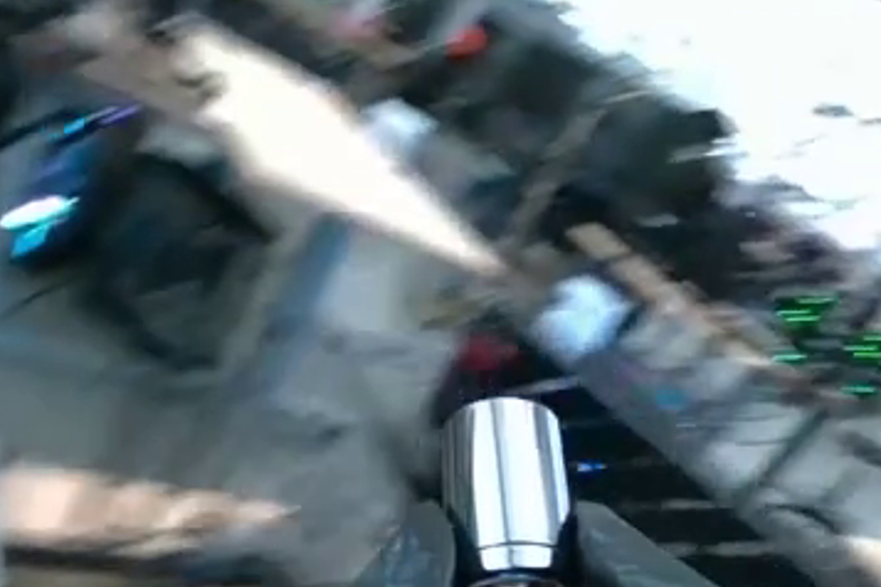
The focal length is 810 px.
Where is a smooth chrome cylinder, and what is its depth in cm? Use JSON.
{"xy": [504, 472], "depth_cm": 10.4}
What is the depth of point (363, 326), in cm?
334.6
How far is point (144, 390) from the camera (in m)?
2.287
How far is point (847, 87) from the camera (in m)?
3.200
